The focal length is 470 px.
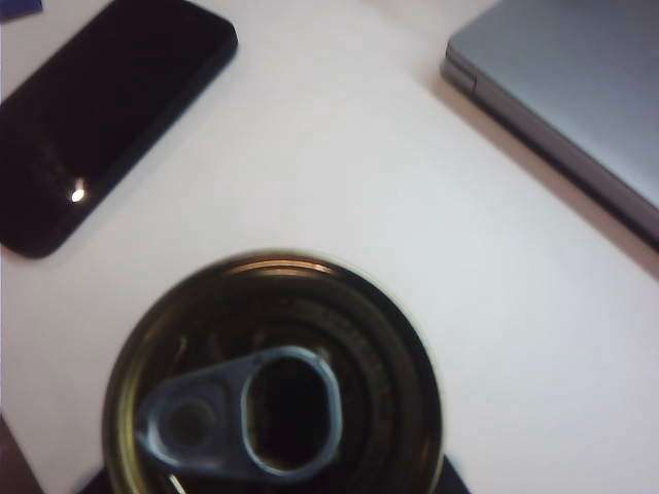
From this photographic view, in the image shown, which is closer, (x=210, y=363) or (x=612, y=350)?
(x=210, y=363)

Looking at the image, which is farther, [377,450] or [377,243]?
[377,243]

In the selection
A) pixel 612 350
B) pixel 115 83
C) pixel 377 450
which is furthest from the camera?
pixel 115 83

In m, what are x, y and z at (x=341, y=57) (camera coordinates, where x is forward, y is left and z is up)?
(0.271, -0.003, 0.109)

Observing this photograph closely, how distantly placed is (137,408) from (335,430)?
0.107 ft

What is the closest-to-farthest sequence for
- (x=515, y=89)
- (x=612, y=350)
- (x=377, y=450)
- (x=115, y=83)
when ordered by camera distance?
(x=377, y=450), (x=612, y=350), (x=515, y=89), (x=115, y=83)

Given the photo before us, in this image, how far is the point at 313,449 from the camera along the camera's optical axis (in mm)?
75

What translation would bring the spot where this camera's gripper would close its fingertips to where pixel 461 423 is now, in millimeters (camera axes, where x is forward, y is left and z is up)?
(93, -60, -34)

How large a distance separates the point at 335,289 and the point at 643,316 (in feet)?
0.594

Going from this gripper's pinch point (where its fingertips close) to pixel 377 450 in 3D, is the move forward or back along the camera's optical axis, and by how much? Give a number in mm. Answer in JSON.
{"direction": "back", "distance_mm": 18}

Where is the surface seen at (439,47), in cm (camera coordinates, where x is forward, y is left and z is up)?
(27.1, -6.0, 11.4)

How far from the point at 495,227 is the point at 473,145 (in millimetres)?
48

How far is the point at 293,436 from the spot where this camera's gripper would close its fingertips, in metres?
0.021

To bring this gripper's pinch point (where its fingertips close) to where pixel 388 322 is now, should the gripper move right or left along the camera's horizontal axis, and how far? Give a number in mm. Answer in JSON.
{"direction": "right", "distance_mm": 18}

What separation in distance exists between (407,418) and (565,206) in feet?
0.606

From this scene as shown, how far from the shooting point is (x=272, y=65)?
0.885 ft

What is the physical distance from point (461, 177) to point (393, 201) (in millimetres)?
37

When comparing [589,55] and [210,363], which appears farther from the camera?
[589,55]

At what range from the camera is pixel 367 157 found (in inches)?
9.52

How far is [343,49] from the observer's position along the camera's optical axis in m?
0.273

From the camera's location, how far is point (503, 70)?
0.236m

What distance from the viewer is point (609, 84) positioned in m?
0.231

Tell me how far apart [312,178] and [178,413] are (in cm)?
17.1

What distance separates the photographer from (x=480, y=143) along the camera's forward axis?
9.57 inches

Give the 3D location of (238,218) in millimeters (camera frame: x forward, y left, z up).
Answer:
(229, 48, 13)

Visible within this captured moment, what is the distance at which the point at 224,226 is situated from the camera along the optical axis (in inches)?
8.97

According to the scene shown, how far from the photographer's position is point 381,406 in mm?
78
